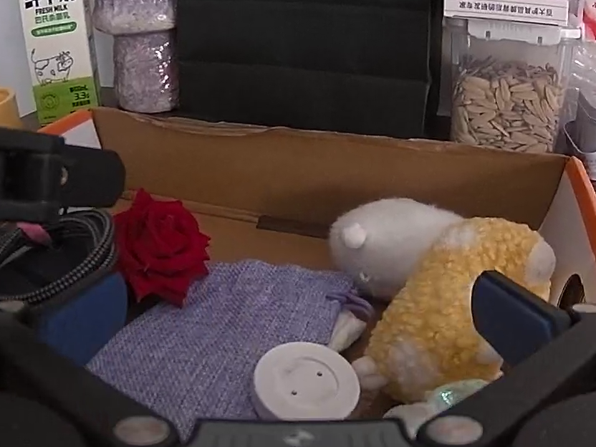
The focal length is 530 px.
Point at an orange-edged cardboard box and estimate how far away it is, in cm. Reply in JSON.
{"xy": [265, 193], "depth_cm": 34.1}
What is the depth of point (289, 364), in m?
0.191
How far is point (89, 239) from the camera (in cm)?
24.9
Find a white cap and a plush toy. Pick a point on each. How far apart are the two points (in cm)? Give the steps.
White cap: at (297, 380), depth: about 18.4 cm
Plush toy: at (380, 241), depth: about 25.1 cm
Offset in the image plane: about 5.7 cm
Depth offset = 25.1 - 18.4 = 6.7 cm
Total distance = sqrt(offset in the image plane^2 + depth offset^2) = sqrt(5.7^2 + 6.7^2) = 8.8 cm
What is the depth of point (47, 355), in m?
0.069
